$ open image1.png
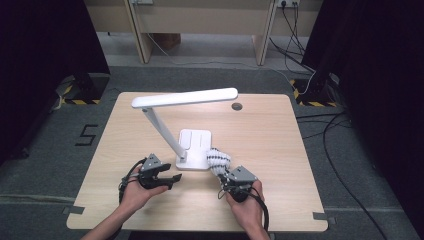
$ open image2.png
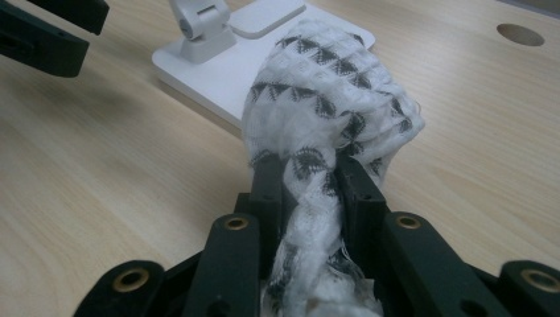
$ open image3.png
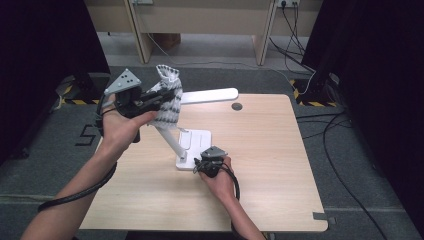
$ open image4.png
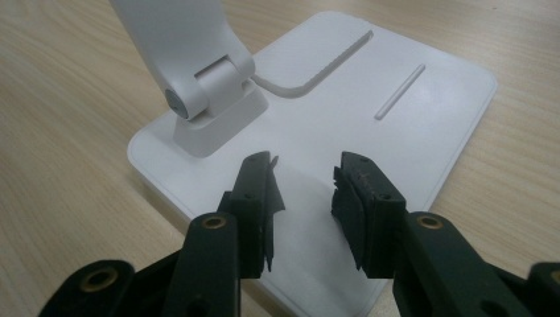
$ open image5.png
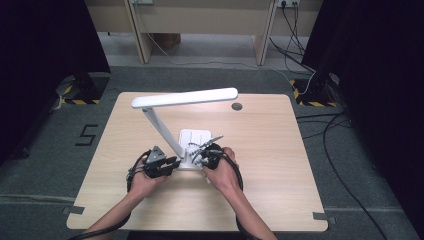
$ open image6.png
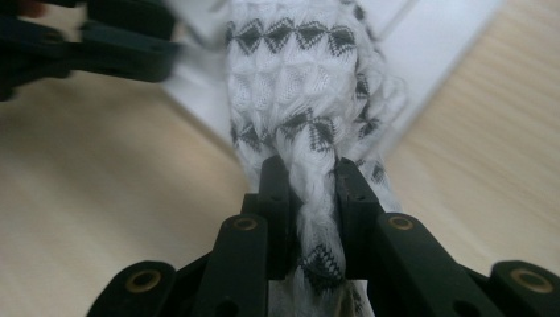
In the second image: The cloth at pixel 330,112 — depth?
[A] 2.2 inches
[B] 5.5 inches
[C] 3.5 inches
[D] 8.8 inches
[C]
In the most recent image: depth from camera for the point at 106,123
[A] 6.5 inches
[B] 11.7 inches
[A]
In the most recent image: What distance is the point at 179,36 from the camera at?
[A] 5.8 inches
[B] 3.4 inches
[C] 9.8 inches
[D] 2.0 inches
[A]
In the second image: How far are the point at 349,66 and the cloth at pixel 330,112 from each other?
0.8 inches
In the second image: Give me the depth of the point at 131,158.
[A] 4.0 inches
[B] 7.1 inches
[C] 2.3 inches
[B]
